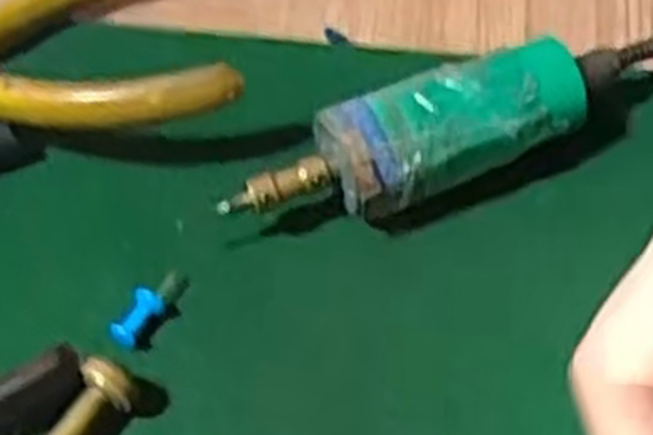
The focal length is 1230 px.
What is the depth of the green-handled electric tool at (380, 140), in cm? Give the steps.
Edges: (218, 210), (585, 73)
Physical size across the line of sight ≈ 9.7 cm
Size in pixels = √((585 - 218)² + (210 - 73)²) = 392 px
Depth = focal length × physical size / size in pixels = 1230 × 9.7 / 392 = 30.4 cm
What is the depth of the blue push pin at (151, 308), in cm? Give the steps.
Edges: (177, 275), (117, 349)
Physical size across the line of sight ≈ 2.3 cm
Size in pixels = √((177 - 117)² + (349 - 275)²) = 95 px
Depth = focal length × physical size / size in pixels = 1230 × 2.3 / 95 = 29.8 cm
